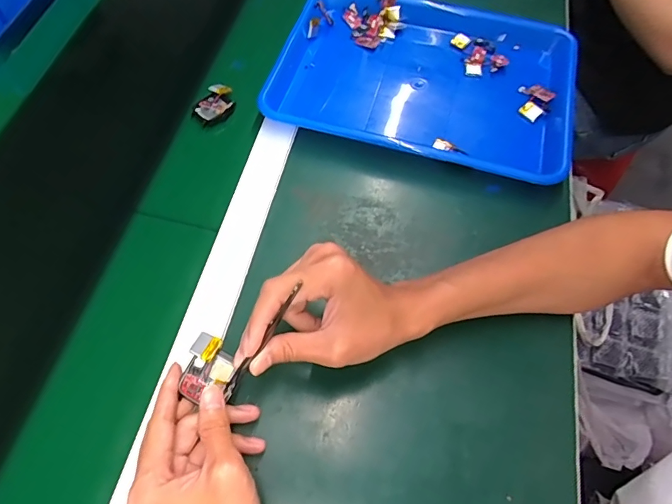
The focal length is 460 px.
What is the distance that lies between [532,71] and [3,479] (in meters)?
0.689

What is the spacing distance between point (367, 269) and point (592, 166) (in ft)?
2.343

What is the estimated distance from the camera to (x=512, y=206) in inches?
19.38

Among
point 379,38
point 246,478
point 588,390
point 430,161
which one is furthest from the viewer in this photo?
point 588,390

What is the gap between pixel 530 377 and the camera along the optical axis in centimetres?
40.4

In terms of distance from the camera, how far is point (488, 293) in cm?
37.3

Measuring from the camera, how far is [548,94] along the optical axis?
1.788 ft

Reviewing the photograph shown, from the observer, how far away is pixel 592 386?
0.720 metres

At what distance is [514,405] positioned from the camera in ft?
1.286

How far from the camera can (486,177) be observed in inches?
19.40

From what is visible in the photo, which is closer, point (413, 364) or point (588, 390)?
point (413, 364)

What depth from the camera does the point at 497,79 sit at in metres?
0.566

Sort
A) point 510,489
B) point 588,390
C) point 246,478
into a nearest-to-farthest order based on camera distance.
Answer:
point 246,478 → point 510,489 → point 588,390

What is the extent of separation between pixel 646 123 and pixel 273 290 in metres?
0.778

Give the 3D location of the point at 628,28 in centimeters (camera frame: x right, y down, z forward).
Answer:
(41.0, -31.6, 69.0)

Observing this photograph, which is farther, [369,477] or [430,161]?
[430,161]

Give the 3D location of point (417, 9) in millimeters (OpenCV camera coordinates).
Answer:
(101, -311, 599)

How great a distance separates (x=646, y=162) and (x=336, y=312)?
1458mm

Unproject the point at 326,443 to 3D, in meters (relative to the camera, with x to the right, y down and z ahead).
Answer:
(-0.009, 0.154, 0.369)

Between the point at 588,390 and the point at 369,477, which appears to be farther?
the point at 588,390

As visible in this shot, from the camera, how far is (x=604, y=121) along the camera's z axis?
802 millimetres

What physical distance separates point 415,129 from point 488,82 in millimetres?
125

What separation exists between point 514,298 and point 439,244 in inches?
3.83
